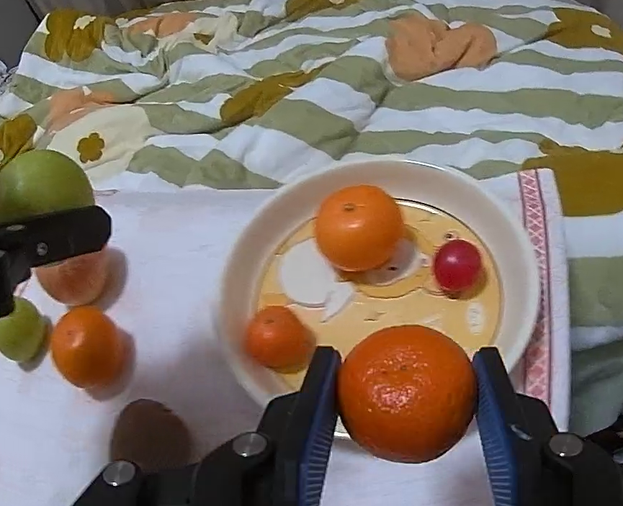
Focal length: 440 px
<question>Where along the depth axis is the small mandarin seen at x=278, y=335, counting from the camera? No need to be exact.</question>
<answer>Close to 0.25 meters.</answer>
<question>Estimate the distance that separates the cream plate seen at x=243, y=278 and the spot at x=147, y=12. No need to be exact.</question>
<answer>About 1.32 meters.</answer>
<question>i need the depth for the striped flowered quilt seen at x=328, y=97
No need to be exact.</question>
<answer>The striped flowered quilt seen at x=328, y=97 sits about 0.69 meters away.</answer>
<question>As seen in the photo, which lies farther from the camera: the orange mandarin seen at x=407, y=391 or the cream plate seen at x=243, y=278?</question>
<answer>The cream plate, it's more distant.</answer>
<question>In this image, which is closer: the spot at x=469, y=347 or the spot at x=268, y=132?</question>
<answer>The spot at x=469, y=347 is in front.</answer>
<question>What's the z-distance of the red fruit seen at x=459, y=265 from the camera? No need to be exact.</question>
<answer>Roughly 0.26 meters from the viewpoint.</answer>
